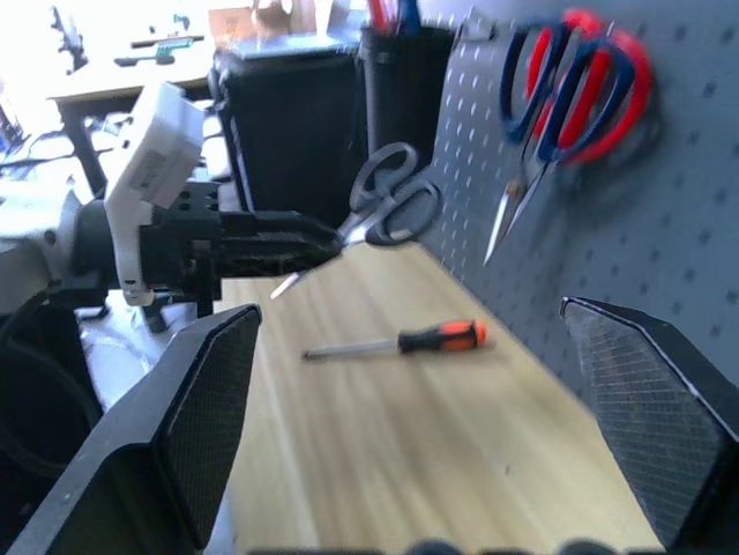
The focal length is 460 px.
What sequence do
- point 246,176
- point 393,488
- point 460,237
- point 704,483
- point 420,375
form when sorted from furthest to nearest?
point 246,176
point 460,237
point 420,375
point 393,488
point 704,483

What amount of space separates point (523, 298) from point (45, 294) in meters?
0.394

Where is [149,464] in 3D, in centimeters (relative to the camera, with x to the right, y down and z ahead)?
(-2.9, 2.6, 6.1)

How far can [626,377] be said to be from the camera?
8.1 centimetres

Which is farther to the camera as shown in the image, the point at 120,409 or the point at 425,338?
the point at 425,338

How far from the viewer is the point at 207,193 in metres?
0.270

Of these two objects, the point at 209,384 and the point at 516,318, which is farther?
the point at 516,318

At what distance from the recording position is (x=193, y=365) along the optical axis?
0.240 ft

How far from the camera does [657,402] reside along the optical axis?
73 mm

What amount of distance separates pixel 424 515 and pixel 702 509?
0.909 feet

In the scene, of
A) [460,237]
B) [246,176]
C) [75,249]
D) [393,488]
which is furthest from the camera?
[246,176]

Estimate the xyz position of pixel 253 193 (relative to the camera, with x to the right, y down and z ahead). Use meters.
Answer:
(-0.227, -0.171, 0.937)

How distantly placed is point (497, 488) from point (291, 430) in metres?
0.165

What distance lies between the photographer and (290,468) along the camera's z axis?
0.347m

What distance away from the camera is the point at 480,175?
456 millimetres

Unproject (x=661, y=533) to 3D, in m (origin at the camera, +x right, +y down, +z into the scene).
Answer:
(0.047, 0.041, 0.071)

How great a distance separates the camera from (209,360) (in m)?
0.077

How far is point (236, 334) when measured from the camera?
3.58 inches

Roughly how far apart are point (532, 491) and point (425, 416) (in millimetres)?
98

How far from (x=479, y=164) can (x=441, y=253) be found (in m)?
0.166

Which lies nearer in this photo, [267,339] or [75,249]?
[75,249]

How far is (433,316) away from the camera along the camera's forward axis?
0.486 m

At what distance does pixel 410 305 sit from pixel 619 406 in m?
0.422
